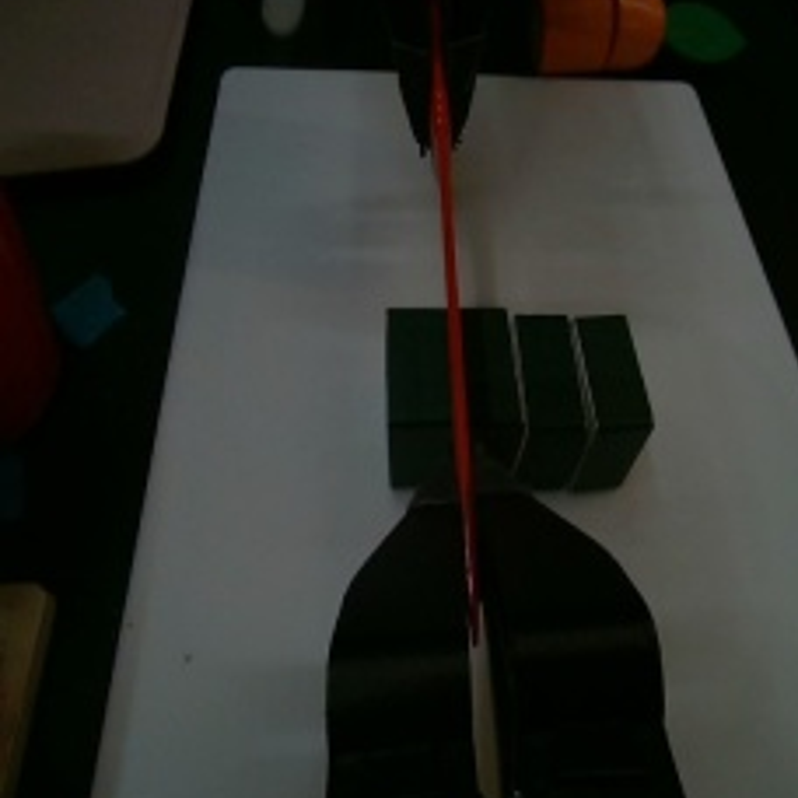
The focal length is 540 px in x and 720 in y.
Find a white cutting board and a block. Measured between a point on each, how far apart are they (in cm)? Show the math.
White cutting board: pixel (740, 530), depth ≈ 20.5 cm
Block: pixel (621, 418), depth ≈ 17.8 cm
Difference across the image ≈ 6.4 cm
Depth difference = 20.5 - 17.8 = 2.7 cm
Straight-line distance = √(difference across the image² + depth difference²) = √(6.4² + 2.7²) = 6.9 cm
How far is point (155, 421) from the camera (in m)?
0.21
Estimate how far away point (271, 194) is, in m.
0.27
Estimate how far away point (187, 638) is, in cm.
17.8
